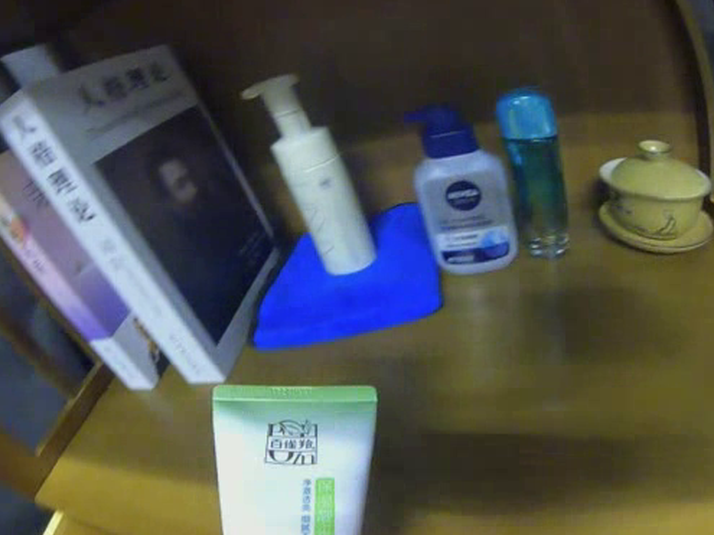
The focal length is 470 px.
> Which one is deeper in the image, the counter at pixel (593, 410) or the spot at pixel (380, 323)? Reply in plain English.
The spot at pixel (380, 323) is deeper.
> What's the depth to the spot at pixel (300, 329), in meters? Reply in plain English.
About 0.330 m from the camera.
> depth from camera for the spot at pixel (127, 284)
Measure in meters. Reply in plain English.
Its depth is about 0.277 m.
